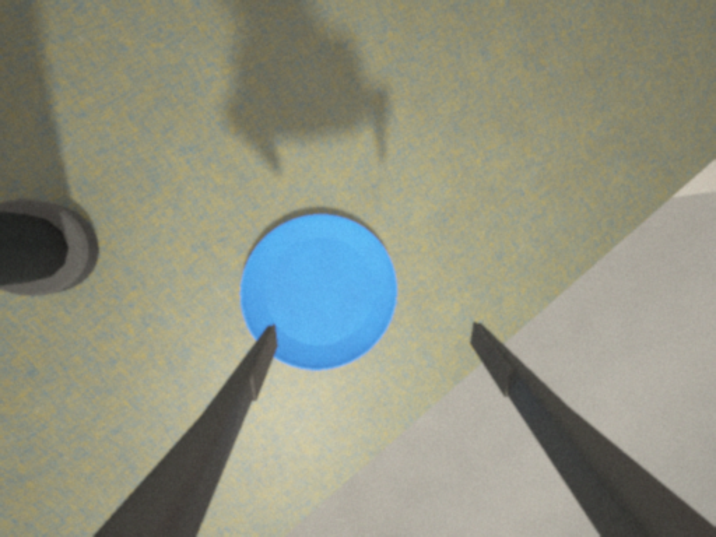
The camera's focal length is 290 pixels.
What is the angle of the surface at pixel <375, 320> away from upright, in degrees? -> 64°.
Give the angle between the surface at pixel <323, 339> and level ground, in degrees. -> 2°.
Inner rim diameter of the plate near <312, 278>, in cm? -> 17.8 cm.
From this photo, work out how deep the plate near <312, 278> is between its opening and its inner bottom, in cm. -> 1.3 cm.
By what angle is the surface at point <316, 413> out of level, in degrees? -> 0°.
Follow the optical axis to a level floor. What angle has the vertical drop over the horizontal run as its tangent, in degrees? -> 76°.
